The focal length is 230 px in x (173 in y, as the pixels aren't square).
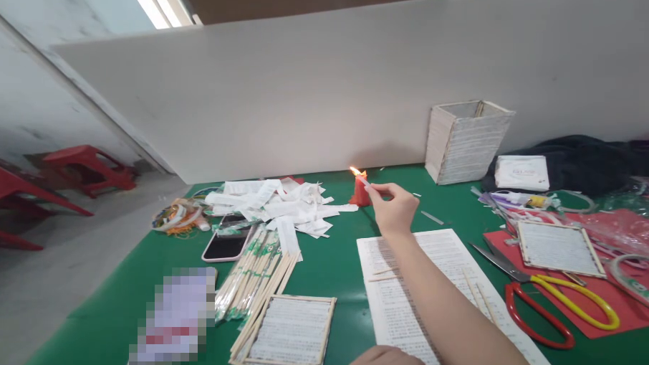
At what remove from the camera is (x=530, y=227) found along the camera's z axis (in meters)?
0.352

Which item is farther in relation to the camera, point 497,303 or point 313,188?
point 313,188

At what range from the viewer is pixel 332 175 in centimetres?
65.7

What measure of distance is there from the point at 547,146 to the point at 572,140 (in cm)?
4.7

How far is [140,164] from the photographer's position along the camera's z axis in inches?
105.35

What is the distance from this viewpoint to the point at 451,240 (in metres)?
0.373

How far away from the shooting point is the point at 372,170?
0.652 metres

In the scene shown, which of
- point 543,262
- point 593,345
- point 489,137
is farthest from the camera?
point 489,137

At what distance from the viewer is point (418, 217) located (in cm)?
44.3

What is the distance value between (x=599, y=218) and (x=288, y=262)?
586 millimetres

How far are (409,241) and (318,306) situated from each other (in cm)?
18.3

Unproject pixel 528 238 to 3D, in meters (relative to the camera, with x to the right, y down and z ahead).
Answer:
(0.353, 0.126, 0.334)

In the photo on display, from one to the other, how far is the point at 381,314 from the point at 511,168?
0.491 metres

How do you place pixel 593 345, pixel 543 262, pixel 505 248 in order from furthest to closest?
pixel 505 248 > pixel 543 262 > pixel 593 345

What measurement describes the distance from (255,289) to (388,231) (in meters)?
0.246

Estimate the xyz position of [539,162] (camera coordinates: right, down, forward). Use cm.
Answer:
(47.9, -6.1, 45.9)

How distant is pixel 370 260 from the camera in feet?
1.191

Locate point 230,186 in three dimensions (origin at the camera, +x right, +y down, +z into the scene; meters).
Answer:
(-0.212, 0.018, 0.558)

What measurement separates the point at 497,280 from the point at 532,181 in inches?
12.30

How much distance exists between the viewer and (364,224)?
0.468m

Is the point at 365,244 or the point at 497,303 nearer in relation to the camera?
the point at 497,303

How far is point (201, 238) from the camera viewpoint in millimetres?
492

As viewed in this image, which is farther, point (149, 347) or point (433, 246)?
point (433, 246)
